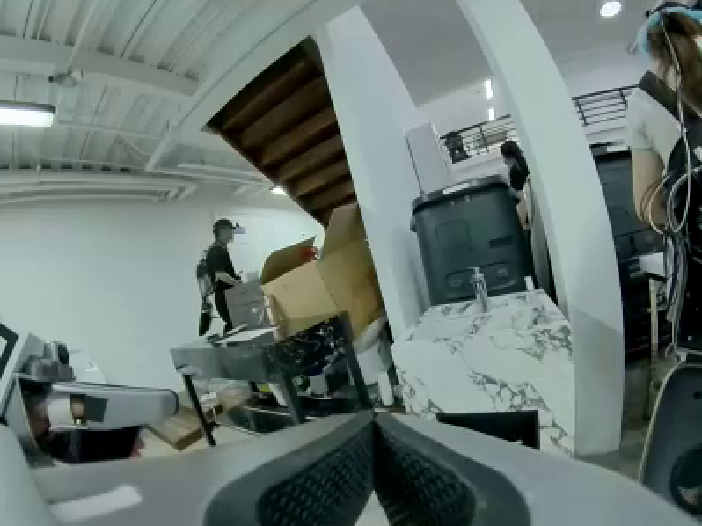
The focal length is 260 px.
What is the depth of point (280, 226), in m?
4.240
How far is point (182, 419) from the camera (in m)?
1.896
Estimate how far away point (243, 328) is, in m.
1.573
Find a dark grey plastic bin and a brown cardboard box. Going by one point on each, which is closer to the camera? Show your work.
Dark grey plastic bin: pixel (467, 226), depth ≈ 123.5 cm
Brown cardboard box: pixel (342, 282), depth ≈ 135.9 cm
Compare the depths: 123.5 < 135.9
Closer: dark grey plastic bin
